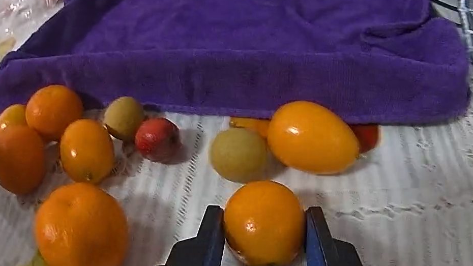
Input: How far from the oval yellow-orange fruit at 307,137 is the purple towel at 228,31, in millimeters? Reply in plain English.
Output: Looks like 134 mm.
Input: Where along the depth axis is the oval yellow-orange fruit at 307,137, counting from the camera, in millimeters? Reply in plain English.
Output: About 136 mm from the camera.
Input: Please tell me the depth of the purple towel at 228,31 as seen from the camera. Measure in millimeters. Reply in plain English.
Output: It's roughly 232 mm from the lens.
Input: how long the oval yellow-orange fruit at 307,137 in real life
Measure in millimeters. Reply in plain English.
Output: Looks like 43 mm.
